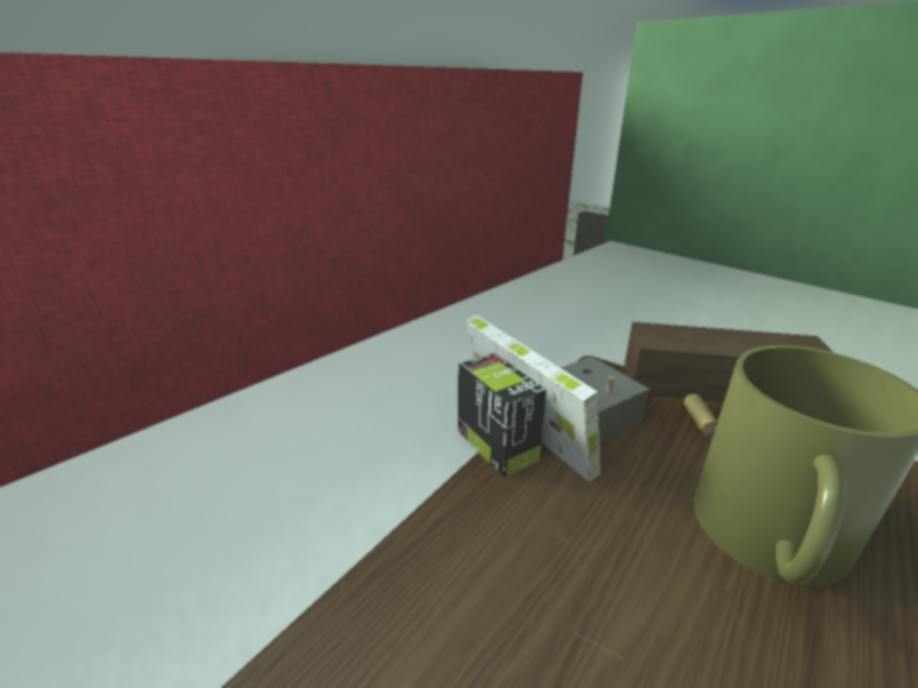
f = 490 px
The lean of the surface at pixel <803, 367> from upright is 0 degrees.
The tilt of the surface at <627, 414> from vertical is 0 degrees.
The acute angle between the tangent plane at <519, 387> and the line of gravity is 90 degrees.
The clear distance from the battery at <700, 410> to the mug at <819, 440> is 3.3 cm.
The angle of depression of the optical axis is 28 degrees.
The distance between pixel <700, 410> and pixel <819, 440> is 16.6 cm.
